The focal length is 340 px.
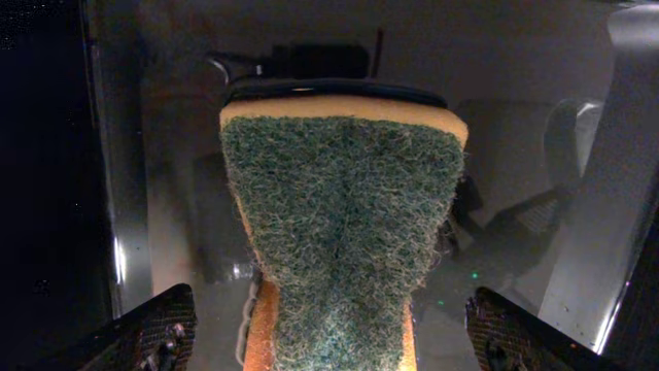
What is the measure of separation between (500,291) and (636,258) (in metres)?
0.047

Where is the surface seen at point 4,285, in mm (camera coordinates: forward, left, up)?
(84, 83, -25)

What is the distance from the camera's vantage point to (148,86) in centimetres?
9.2

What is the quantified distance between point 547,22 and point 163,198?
121 millimetres

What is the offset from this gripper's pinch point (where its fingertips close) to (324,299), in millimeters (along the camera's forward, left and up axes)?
(-9, 1, 4)

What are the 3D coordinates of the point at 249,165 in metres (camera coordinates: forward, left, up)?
(0.076, 0.019, 0.005)

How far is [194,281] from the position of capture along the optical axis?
111 millimetres

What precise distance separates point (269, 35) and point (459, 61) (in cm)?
5.3

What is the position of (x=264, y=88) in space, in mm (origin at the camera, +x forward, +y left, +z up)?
(93, 19, 27)

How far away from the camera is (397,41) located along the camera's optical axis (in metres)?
0.091

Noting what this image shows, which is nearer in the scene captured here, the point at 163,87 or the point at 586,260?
the point at 163,87

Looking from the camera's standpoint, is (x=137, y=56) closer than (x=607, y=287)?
Yes

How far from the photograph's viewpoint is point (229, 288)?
11.2 centimetres

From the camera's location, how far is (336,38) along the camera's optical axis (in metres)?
0.090

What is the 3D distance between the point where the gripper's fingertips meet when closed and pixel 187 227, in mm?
50

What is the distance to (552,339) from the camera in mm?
64

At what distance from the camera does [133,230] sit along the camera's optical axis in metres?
0.104

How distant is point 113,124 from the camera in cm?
9.4

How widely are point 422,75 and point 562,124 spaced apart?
0.046m

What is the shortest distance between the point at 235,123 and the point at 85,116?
48mm

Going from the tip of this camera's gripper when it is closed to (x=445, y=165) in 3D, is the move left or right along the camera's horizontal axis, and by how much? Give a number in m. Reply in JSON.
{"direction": "right", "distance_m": 0.028}

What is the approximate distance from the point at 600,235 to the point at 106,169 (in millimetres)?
159

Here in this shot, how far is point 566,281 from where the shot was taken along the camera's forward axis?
0.116 metres

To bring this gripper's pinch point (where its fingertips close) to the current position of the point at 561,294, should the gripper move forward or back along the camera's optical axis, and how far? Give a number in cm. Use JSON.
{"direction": "forward", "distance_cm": 2.3}
